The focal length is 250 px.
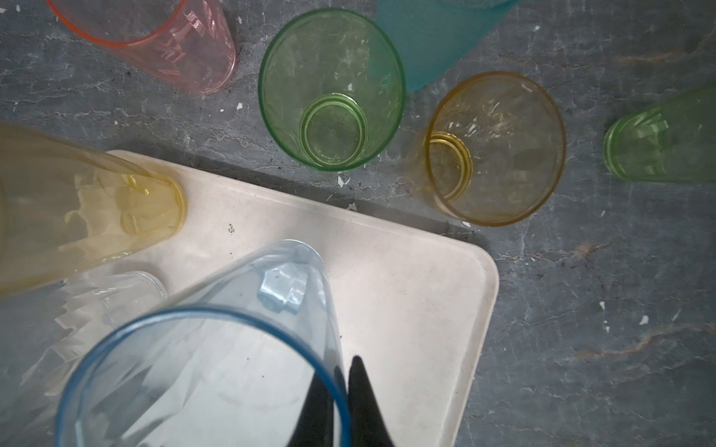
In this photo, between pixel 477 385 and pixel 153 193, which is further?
pixel 477 385

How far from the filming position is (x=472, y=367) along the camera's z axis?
238 mm

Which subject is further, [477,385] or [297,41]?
[477,385]

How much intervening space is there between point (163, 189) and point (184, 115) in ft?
0.234

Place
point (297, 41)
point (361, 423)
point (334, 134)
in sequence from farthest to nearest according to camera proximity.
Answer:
point (334, 134)
point (297, 41)
point (361, 423)

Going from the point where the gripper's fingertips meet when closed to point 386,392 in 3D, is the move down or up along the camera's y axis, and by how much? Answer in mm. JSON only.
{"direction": "down", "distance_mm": 104}

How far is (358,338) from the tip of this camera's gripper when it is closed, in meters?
0.158

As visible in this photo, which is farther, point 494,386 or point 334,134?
point 494,386

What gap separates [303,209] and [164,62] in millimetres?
134

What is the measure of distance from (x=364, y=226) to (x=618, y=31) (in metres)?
0.288

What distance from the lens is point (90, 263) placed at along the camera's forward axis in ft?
0.483

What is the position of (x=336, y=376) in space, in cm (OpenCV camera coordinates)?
(-0.3, 4.5, 7.9)

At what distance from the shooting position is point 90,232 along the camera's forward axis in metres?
0.133

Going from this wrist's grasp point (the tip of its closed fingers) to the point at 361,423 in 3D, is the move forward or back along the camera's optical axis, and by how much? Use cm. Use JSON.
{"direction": "back", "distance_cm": 3.3}

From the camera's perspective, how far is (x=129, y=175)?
0.165m

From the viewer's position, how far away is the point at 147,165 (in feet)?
0.715

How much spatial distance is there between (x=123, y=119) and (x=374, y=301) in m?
0.277

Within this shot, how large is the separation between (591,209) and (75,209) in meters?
0.391

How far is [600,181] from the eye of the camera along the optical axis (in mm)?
242

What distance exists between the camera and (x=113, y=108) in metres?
0.224

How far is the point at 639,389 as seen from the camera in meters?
0.259

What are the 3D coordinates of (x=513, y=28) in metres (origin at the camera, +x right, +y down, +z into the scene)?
(0.154, -0.167, 0.229)

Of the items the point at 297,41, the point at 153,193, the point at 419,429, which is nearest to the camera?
the point at 297,41

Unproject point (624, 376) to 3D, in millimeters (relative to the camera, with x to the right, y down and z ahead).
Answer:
(288, 146, 258)

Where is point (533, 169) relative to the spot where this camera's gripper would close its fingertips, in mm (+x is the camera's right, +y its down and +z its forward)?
(122, -84, 67)

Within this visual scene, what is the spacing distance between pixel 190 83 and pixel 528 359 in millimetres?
387

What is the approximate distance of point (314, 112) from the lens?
0.743 feet
